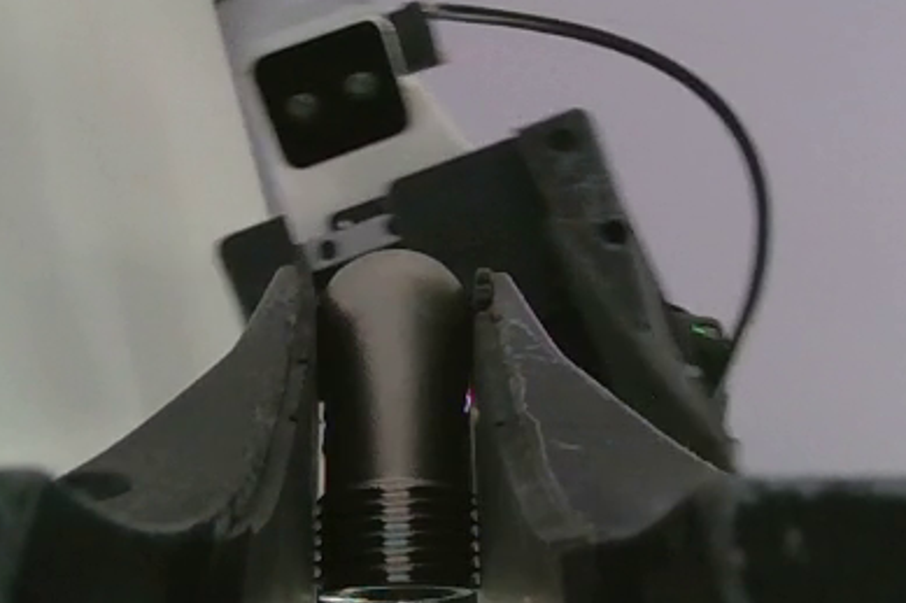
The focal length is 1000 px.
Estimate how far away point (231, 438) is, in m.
0.086
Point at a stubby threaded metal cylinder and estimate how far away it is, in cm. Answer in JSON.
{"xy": [399, 511], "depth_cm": 11.5}
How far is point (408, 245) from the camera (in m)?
0.273
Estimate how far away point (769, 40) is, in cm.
88.0
